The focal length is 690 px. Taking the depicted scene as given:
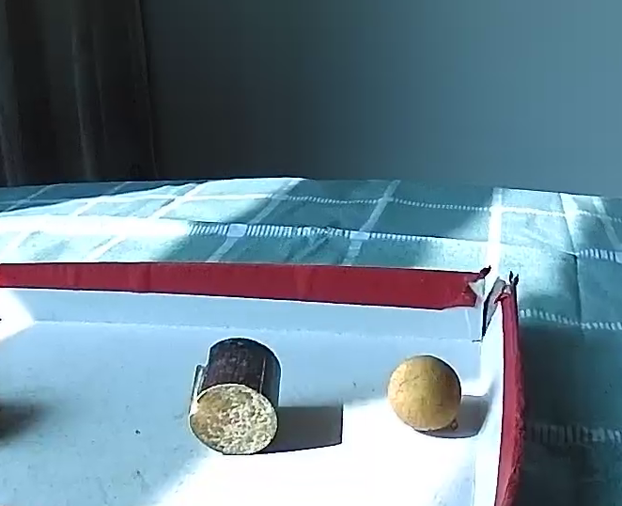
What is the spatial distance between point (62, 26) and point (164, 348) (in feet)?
3.531

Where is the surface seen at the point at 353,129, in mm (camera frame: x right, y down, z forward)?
(74, -218, 1226)

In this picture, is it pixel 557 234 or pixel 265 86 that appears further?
pixel 265 86

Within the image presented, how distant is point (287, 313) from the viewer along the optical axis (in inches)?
14.02

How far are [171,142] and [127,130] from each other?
0.096 meters

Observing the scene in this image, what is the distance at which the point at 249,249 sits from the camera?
1.584 feet

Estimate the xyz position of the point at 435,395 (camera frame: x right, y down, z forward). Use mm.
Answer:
(47, 53, 261)

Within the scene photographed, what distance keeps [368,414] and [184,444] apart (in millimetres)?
77

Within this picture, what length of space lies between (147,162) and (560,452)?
4.265ft

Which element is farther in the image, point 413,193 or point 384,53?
point 384,53

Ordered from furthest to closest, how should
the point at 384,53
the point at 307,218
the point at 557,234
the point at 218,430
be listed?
the point at 384,53
the point at 307,218
the point at 557,234
the point at 218,430

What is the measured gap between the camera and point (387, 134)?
1198mm

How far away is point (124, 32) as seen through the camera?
4.434ft

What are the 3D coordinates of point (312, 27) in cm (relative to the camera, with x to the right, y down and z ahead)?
(0.1, -39.9, 120.0)

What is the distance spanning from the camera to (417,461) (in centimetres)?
25.5

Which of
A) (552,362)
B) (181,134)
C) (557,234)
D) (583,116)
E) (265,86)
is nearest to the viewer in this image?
(552,362)

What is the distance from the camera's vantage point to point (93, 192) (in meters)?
0.677

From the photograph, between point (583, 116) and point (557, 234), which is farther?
point (583, 116)

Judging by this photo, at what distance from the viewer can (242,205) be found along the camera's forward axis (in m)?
0.590

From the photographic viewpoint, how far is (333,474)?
252mm

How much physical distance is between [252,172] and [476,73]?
478 millimetres

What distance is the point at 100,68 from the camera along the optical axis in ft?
4.387
